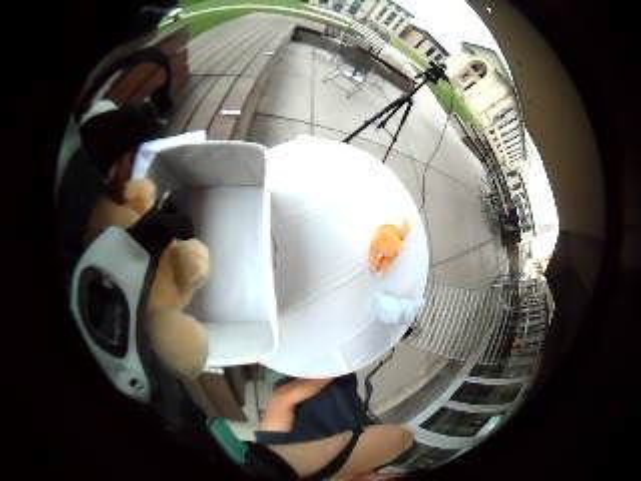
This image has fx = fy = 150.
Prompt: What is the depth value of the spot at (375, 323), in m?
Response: 0.429m

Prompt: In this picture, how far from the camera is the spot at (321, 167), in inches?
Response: 17.5in

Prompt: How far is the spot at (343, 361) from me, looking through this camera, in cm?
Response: 37.1cm

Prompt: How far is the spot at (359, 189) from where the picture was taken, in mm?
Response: 480mm

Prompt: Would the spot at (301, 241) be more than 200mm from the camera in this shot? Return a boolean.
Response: True

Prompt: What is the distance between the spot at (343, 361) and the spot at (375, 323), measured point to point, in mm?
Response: 159mm

